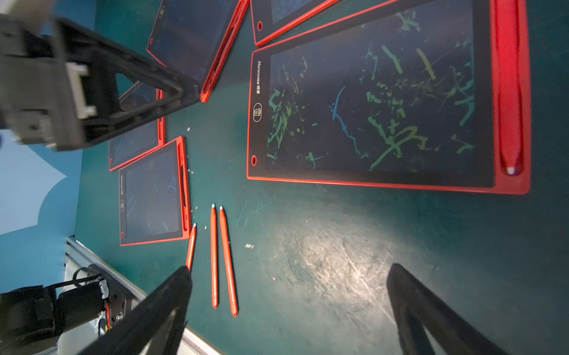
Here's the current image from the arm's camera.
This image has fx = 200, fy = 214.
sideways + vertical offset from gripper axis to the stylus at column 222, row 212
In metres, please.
0.081 metres left; 0.075 metres down.
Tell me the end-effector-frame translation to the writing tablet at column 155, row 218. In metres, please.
0.222 metres left; 0.137 metres down; 0.201 metres forward.
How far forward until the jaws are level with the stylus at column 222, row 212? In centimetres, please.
14.0 centimetres.
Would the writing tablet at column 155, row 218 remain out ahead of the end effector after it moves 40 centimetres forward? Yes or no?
No.
